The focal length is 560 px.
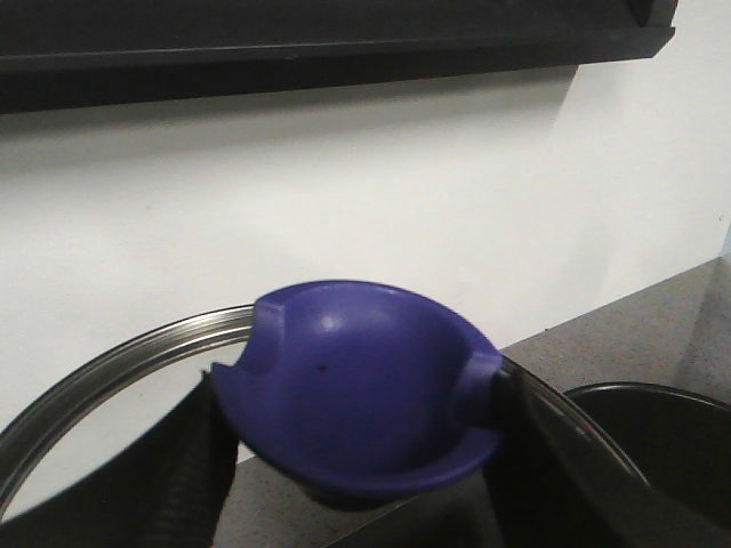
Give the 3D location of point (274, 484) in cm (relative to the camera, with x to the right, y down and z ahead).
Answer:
(-7.1, 18.0, 43.8)

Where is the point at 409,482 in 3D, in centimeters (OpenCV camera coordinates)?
(0.7, 3.6, 8.7)

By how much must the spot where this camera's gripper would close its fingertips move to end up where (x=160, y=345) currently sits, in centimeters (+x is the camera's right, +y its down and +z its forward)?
(-5.8, -0.6, 4.6)

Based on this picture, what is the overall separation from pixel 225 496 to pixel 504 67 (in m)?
0.33

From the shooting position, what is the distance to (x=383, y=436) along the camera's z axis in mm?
108

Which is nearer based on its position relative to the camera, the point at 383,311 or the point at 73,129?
the point at 383,311

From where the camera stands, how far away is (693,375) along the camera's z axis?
1.852ft

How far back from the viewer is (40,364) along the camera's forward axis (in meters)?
0.33

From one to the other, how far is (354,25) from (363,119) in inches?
3.97

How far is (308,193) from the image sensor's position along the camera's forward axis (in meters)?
0.39

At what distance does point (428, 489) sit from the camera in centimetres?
9.1

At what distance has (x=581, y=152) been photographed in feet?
1.78

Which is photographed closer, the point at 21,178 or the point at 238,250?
the point at 21,178

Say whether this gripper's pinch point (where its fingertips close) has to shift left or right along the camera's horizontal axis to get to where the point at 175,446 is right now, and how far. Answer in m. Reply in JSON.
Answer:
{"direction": "left", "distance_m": 0.027}

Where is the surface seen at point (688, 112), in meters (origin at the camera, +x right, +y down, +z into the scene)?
(0.349, -0.151, 0.617)

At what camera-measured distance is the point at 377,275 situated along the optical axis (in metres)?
0.46

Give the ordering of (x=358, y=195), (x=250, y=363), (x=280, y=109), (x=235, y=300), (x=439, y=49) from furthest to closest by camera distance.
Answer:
(x=358, y=195), (x=235, y=300), (x=280, y=109), (x=439, y=49), (x=250, y=363)

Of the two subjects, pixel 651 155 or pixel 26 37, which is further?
pixel 651 155

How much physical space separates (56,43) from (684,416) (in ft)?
1.20

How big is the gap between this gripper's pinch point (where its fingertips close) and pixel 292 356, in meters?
0.02

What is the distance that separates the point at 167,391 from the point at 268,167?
16.5 cm

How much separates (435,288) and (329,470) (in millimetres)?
419

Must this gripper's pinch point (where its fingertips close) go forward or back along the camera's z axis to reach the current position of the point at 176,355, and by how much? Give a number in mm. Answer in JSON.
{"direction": "forward", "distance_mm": 47}

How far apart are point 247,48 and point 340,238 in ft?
0.60

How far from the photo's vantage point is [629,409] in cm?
33.2

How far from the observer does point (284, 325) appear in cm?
12.2

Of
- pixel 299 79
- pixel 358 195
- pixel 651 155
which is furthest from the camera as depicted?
pixel 651 155
